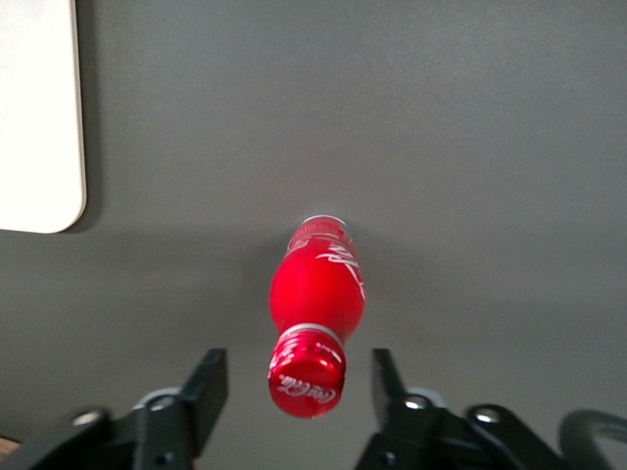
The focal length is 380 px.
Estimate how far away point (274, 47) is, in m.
0.272
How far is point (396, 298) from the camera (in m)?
0.308
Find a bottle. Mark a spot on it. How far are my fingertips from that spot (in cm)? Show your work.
Where the fingertips would meet: pixel (294, 365), depth ≈ 15.5 cm
Bottle: pixel (316, 288), depth ≈ 16.5 cm
Forward = object depth − fingertip depth = 16.5 − 15.5 = 1.0 cm
Right of the fingertips ≈ 0.9 cm
Down from the fingertips ≈ -3.0 cm
Straight-line distance = √(forward² + right² + down²) = √(1.0² + 0.9² + (-3.0)²) = 3.3 cm
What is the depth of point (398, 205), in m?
0.292
